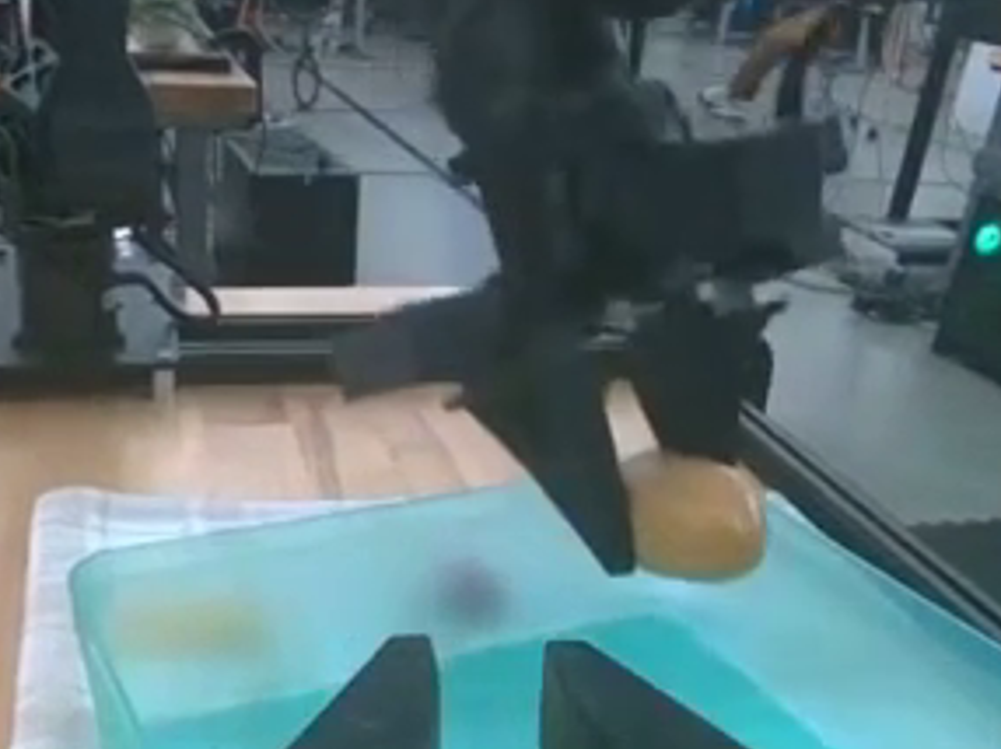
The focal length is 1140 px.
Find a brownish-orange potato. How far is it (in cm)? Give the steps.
Position in the image: (698, 498)
Edges: (631, 516), (761, 516)
Size in pixels = 761 - 631 = 130 px
Physical size ≈ 4.1 cm
Distance = focal length * physical size / size in pixels = 1140 * 4.1 / 130 = 36.0 cm
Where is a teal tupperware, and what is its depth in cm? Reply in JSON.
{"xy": [901, 712], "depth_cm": 38.4}
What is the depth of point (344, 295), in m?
0.792
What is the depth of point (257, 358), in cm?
67.4
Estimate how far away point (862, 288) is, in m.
3.529
